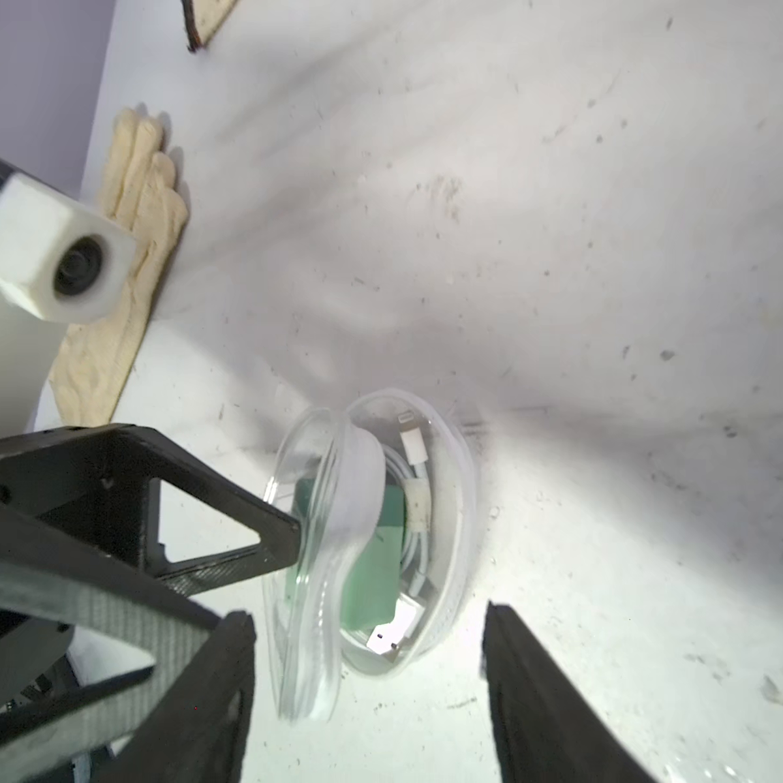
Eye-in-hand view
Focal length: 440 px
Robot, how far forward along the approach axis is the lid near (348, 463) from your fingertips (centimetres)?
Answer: 5.9
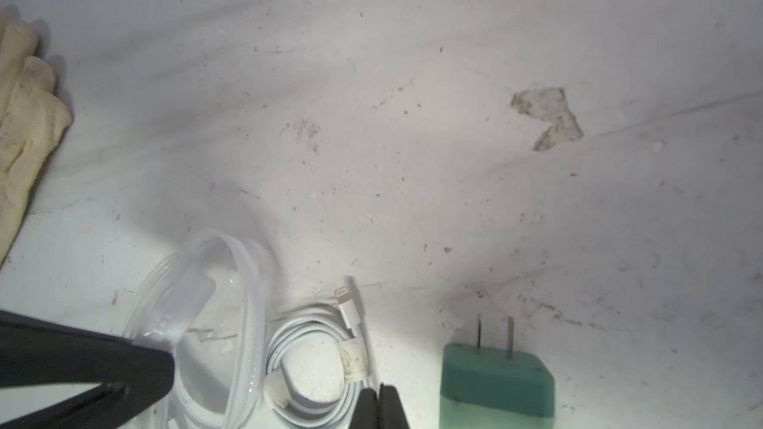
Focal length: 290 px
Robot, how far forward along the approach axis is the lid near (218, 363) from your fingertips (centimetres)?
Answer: 6.0
